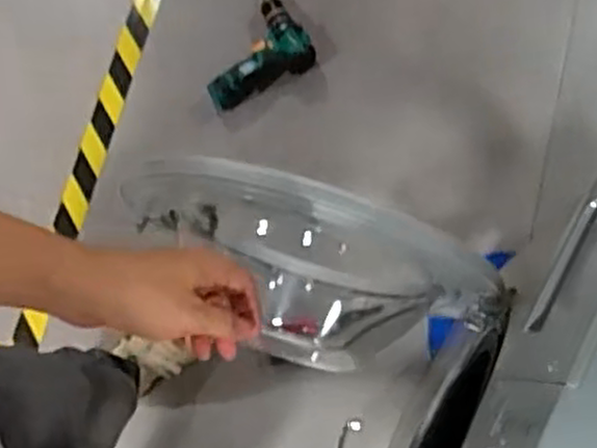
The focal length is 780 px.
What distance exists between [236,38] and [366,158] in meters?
0.334

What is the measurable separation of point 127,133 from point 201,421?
51.8cm

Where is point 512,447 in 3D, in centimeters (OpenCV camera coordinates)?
(13.9, 14.6, 49.7)

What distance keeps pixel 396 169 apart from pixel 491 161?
170 millimetres

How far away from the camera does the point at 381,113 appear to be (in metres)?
1.375

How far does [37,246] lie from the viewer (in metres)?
0.442

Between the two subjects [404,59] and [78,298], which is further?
[404,59]

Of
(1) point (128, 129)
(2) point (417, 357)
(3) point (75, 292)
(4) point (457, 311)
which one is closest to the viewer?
(3) point (75, 292)

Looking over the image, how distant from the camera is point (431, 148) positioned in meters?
1.338

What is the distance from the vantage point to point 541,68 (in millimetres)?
1430

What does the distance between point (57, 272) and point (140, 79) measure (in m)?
1.045

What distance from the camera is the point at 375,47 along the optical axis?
1.426 meters

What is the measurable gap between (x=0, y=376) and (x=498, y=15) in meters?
1.158

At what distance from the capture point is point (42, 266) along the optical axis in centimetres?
44.2

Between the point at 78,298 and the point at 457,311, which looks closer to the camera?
the point at 78,298

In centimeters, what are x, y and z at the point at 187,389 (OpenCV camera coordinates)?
(-18.1, 27.3, 130.1)

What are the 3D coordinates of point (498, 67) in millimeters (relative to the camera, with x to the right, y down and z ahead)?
(370, -290, 1415)

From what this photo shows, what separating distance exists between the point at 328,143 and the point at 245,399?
45.4cm

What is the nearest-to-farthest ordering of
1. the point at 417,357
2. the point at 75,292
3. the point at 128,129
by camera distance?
the point at 75,292, the point at 417,357, the point at 128,129

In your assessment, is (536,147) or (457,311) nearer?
(457,311)

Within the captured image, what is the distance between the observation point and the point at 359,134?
4.462ft

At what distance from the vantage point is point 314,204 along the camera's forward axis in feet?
2.276

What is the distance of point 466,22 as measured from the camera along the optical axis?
4.697 ft
